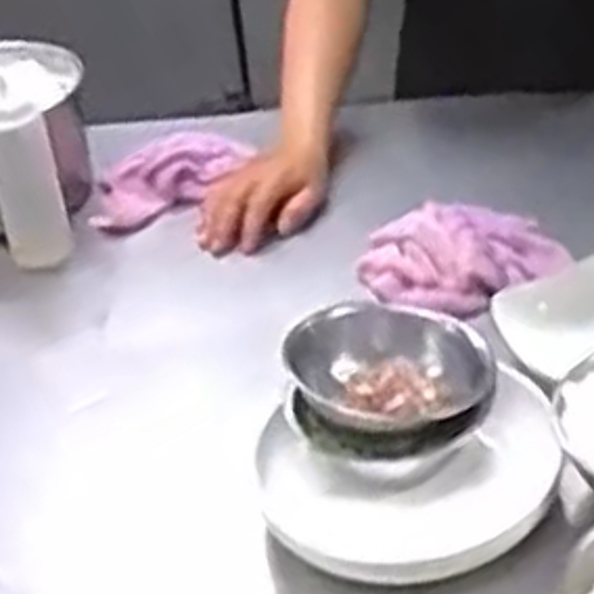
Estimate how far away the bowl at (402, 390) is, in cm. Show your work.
Endpoints: (284, 368), (497, 368)
Real size ~ 16.2 cm
Size in the image = 497 - 284 = 213 px
Focal length ~ 1340 px
Depth = focal length * real size / size in the image = 1340 * 16.2 / 213 = 101.9 cm
